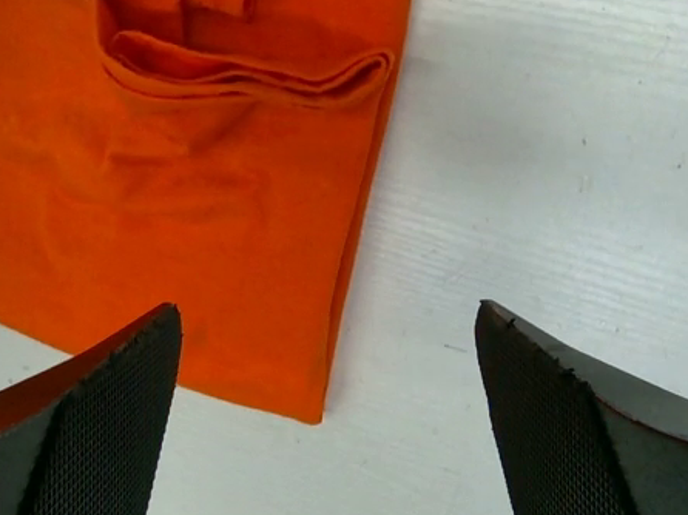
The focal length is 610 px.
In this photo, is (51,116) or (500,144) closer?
(500,144)

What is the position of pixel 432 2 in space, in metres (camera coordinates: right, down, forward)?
(0.033, -0.094, 0.220)

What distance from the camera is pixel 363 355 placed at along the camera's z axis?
277 millimetres

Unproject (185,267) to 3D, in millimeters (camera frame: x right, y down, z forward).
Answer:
(-71, 4, 271)

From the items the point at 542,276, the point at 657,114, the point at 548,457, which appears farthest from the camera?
the point at 542,276

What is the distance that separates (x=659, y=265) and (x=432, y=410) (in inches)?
4.47

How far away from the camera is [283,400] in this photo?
11.23 inches

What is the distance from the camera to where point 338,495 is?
0.31m

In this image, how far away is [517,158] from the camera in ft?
0.76

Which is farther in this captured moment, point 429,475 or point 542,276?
point 429,475

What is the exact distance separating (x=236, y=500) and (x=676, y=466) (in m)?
0.29

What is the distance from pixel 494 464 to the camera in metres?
0.28

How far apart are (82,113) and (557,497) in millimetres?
235

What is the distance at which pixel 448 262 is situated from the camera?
253 mm

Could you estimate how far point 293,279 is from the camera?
262mm

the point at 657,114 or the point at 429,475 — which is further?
the point at 429,475

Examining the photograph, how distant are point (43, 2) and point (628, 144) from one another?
0.778 ft

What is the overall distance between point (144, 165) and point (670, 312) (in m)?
0.22

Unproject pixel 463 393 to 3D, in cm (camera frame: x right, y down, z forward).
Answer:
(5.3, 6.0, 27.2)

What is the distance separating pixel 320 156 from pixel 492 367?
0.422 feet

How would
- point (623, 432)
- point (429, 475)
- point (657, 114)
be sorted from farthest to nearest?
point (429, 475) > point (657, 114) > point (623, 432)

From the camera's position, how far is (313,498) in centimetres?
31.1

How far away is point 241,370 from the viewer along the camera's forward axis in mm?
285
